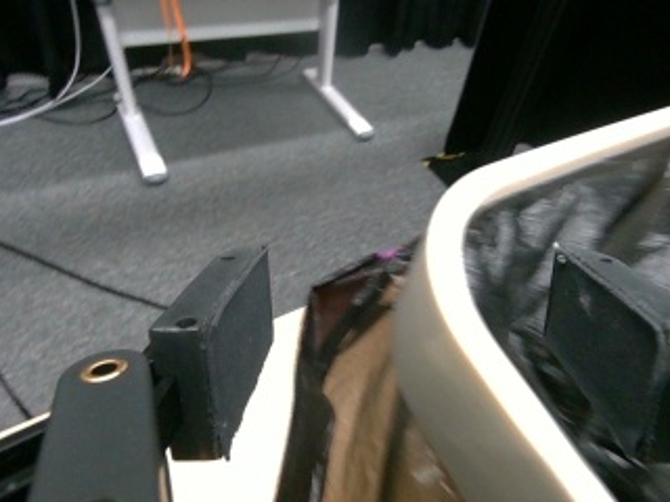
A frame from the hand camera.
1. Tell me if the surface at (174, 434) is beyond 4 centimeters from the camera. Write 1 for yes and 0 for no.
1
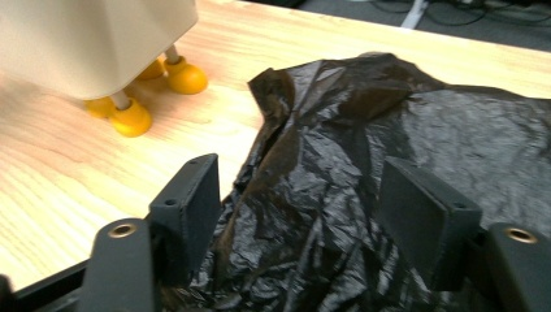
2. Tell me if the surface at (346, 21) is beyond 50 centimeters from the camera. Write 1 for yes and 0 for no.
0
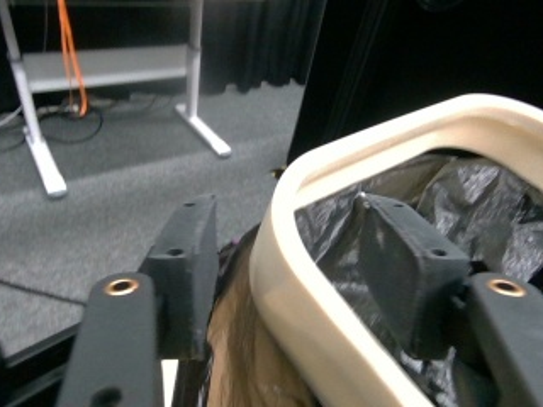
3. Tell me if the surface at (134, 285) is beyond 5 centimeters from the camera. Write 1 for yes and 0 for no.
1
